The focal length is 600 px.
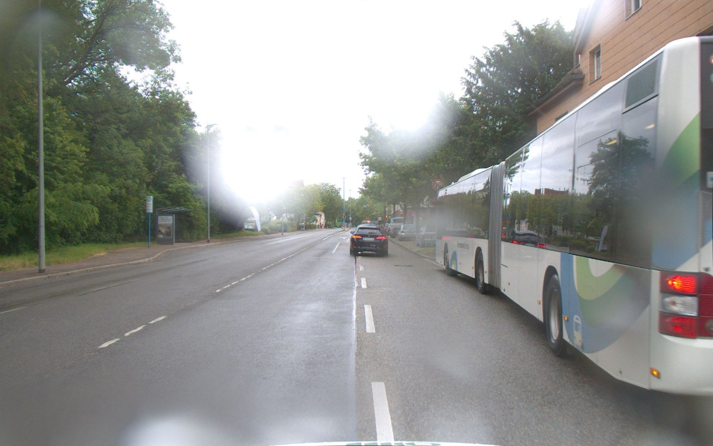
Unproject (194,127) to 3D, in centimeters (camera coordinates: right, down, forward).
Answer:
(-1705, -890, 6077)

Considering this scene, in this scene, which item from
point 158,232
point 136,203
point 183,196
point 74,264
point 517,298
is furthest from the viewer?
point 183,196

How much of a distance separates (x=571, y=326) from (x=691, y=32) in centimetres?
343

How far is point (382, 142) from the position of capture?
45.9 m

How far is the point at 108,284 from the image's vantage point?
15.0m

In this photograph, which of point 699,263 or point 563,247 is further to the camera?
point 563,247

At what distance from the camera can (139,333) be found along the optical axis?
7.86 meters

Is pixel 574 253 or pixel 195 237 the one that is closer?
pixel 574 253

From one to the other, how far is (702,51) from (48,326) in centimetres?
840

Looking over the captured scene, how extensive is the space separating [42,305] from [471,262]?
31.2 feet

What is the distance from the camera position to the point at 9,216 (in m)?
25.3

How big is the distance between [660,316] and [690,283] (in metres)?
0.32

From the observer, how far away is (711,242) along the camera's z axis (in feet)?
12.8

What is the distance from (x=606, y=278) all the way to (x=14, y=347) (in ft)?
21.6

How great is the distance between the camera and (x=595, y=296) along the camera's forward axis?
222 inches

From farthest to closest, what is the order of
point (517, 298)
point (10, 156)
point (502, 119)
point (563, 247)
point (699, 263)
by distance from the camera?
point (502, 119)
point (10, 156)
point (517, 298)
point (563, 247)
point (699, 263)

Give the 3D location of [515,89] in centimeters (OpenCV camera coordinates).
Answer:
(737, -597, 2891)

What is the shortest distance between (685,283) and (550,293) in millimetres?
3722

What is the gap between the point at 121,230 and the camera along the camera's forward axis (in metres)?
43.2

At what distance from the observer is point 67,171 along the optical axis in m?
29.3

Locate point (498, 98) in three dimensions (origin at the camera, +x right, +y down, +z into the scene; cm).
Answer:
(682, -576, 3008)

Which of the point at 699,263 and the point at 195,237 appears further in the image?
the point at 195,237

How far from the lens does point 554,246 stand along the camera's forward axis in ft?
24.4
